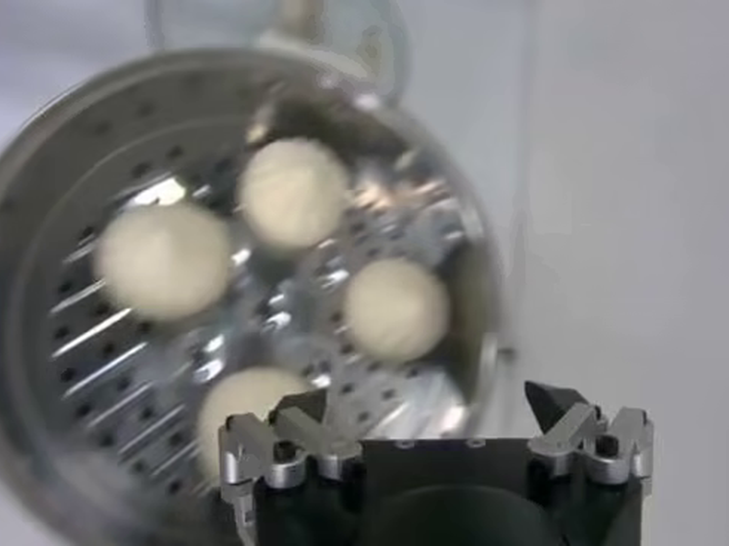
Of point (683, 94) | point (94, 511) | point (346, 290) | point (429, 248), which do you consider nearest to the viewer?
point (94, 511)

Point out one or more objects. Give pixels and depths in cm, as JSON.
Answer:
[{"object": "baozi", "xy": [395, 307], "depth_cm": 32.3}, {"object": "steamer", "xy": [21, 190], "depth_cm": 27.5}]

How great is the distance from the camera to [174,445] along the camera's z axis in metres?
0.309

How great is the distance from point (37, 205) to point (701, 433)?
466 millimetres

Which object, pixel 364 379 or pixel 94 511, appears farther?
pixel 364 379

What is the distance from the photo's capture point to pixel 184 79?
30.8cm

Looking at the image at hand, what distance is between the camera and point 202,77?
312 millimetres

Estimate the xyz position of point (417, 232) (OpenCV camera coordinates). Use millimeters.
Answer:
(43, -33, 391)

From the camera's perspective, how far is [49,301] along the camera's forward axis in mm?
308

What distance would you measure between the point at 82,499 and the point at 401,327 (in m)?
0.205

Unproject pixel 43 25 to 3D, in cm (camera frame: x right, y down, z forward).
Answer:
(-30.7, -23.8, 50.0)

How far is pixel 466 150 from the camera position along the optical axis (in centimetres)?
60.7

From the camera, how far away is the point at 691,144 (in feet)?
1.313

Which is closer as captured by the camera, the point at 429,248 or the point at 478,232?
the point at 478,232

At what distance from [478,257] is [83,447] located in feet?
0.873

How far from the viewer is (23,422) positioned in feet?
0.909

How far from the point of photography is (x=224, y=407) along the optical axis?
28.4 centimetres

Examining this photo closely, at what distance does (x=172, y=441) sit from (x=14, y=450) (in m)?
0.090
